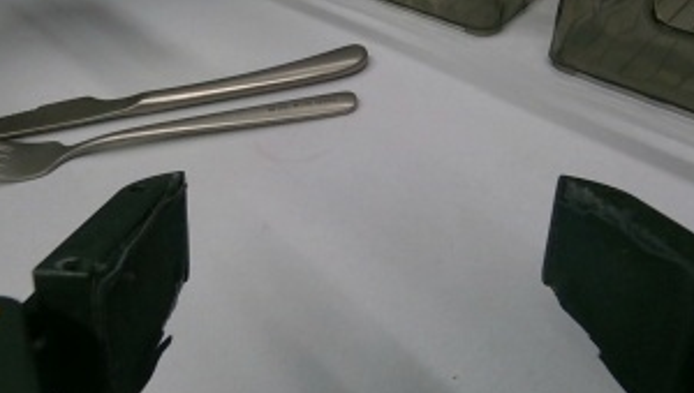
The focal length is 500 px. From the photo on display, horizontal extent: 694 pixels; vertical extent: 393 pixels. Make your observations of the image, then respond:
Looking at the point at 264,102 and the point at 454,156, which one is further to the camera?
the point at 264,102

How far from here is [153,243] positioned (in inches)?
3.09

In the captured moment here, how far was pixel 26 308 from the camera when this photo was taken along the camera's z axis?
0.06m

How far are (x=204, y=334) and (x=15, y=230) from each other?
0.325 feet

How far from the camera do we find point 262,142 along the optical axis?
0.21 metres

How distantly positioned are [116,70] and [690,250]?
0.26 m

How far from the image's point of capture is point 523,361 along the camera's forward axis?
0.14m

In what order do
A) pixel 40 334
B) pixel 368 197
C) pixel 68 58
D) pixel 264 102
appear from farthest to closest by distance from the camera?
pixel 68 58, pixel 264 102, pixel 368 197, pixel 40 334

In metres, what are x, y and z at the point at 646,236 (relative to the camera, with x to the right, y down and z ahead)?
(0.043, 0.006, 0.075)

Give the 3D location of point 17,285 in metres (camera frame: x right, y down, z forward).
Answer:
(-0.117, 0.032, 0.173)

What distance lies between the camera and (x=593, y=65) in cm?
20.4

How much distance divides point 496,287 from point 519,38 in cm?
13.4

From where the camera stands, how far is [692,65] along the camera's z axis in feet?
0.59

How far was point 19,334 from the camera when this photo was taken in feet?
0.19

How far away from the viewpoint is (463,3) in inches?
9.18

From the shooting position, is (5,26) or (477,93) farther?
(5,26)

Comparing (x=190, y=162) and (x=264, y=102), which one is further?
(x=264, y=102)

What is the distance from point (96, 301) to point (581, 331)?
0.13m

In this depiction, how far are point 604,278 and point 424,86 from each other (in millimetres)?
148

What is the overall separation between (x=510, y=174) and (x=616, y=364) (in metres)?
0.11

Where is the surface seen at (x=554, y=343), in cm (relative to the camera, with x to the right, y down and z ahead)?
(5.5, 3.9, 14.1)

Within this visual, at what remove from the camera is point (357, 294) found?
15.7cm

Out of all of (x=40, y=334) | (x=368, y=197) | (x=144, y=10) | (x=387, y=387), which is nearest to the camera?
(x=40, y=334)
